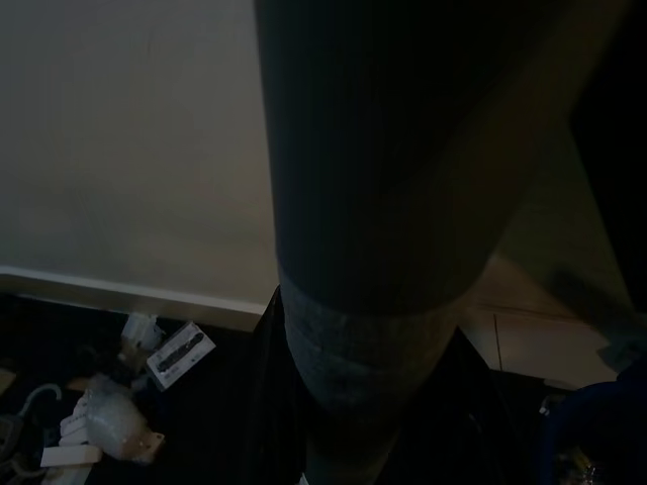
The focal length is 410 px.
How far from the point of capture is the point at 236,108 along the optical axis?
443 millimetres

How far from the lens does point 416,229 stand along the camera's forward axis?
5.1 centimetres

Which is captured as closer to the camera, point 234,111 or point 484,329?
point 234,111

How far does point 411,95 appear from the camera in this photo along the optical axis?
0.042 meters

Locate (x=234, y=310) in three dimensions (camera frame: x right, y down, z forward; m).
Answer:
(-0.175, 0.130, 0.780)

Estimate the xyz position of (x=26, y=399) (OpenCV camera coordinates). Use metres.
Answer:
(-0.536, 0.282, 0.731)

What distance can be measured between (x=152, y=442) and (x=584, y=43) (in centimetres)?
79.1

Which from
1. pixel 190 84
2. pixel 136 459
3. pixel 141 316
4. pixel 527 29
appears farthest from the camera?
pixel 141 316

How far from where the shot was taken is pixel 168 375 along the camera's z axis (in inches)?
29.43

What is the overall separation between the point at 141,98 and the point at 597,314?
96.4 cm

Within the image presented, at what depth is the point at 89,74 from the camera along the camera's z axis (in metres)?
0.436

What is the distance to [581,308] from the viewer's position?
896mm

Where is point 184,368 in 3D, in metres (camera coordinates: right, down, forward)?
(-0.261, 0.232, 0.754)

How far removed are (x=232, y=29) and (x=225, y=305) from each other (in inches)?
20.55

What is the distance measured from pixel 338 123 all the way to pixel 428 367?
0.040 meters

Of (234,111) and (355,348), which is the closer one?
(355,348)

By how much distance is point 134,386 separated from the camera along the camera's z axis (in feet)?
2.407

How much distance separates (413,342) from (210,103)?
1.436 feet

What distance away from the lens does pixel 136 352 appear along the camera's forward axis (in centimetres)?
78.4

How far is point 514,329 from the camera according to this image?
85.2 centimetres

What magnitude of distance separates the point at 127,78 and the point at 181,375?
52.5 centimetres

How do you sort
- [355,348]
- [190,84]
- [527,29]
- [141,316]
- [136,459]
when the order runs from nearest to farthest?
[527,29] → [355,348] → [190,84] → [136,459] → [141,316]
